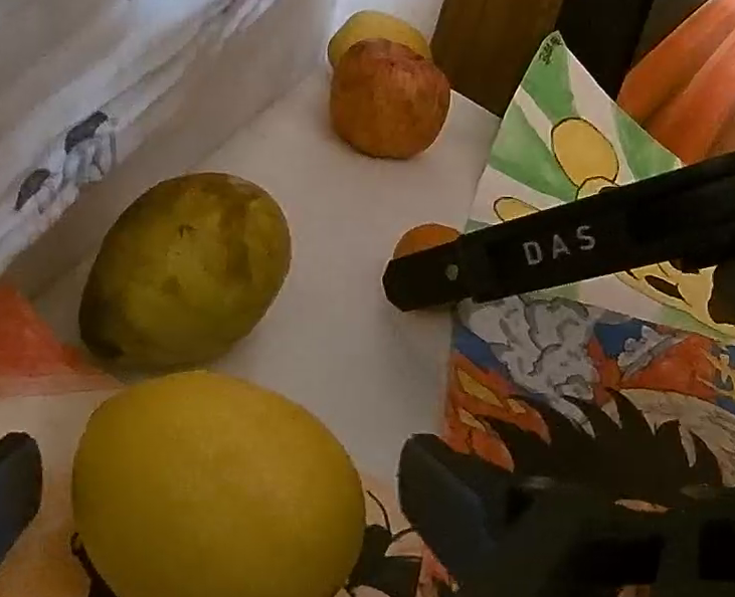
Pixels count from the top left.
| the spot at (567, 371) or the spot at (493, 48) farther away | the spot at (493, 48) |
| camera-to-spot at (342, 237) distance | 0.311 m |
| range the spot at (585, 358) to the spot at (342, 237) | 0.112 m |
| farther item, the spot at (502, 171) vs the spot at (585, 358) | the spot at (502, 171) |
| depth reading for the spot at (560, 245) | 0.181 m |
| camera-to-spot at (586, 418) distance | 0.261 m |
| direct distance the spot at (493, 48)–the spot at (560, 245) | 0.325 m |
